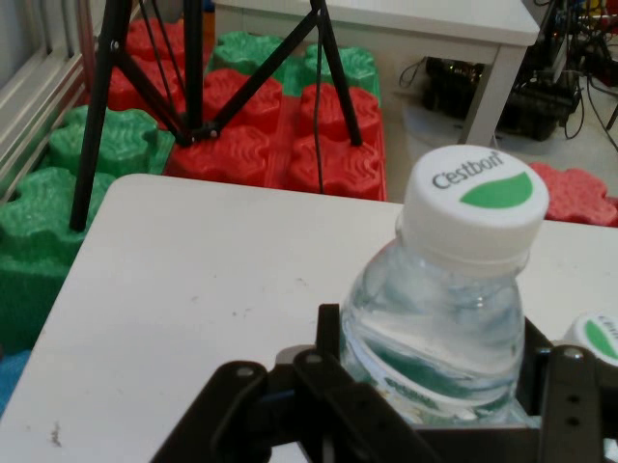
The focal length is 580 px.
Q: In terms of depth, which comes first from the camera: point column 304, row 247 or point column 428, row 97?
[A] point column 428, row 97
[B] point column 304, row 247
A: B
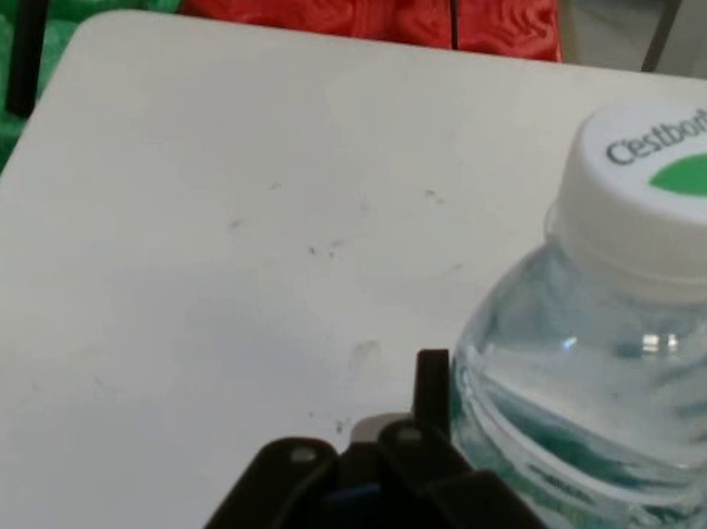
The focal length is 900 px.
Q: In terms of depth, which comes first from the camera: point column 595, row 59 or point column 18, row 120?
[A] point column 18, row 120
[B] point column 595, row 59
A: A
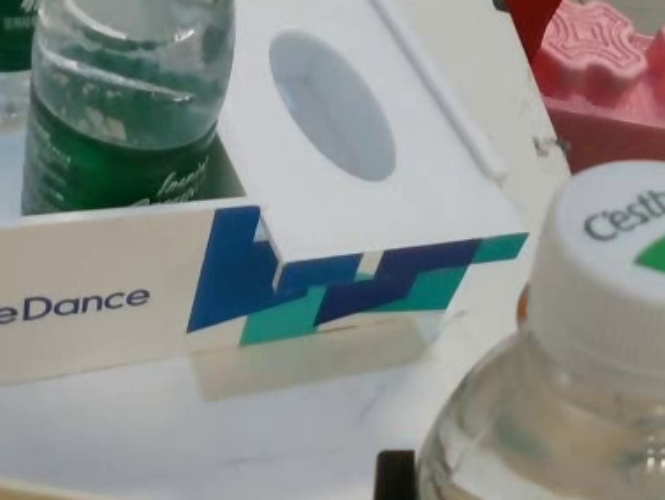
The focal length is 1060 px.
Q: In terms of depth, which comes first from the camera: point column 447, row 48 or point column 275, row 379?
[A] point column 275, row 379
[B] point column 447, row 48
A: A
